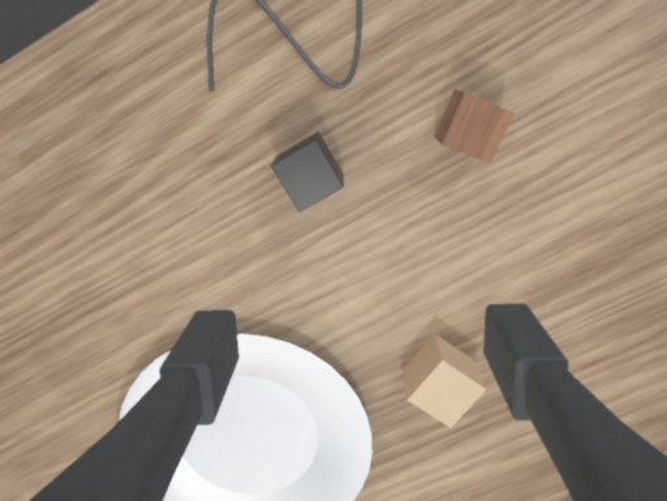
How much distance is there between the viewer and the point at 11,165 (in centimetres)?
44.6

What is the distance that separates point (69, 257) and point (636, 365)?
484 millimetres

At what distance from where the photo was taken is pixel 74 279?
47.7cm

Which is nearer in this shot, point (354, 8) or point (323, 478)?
point (354, 8)

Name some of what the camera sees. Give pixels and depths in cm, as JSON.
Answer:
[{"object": "cube", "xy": [473, 125], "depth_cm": 39.3}, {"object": "block", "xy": [308, 171], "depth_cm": 40.2}, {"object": "plate", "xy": [274, 431], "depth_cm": 51.9}]

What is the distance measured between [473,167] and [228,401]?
11.32 inches

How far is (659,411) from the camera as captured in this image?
509 mm

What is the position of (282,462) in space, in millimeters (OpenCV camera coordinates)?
(-47, 194, 530)

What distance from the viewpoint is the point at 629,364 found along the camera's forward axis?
0.494 metres

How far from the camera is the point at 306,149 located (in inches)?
15.63

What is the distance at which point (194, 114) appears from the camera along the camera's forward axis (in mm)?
431

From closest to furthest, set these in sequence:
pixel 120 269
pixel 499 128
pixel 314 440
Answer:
pixel 499 128 → pixel 120 269 → pixel 314 440

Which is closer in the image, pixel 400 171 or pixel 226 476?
pixel 400 171

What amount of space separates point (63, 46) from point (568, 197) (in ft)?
1.287

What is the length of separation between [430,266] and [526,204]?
0.292 feet

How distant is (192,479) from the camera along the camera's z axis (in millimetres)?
536

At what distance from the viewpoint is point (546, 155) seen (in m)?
0.436

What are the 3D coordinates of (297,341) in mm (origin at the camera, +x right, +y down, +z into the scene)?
(-31, 77, 493)
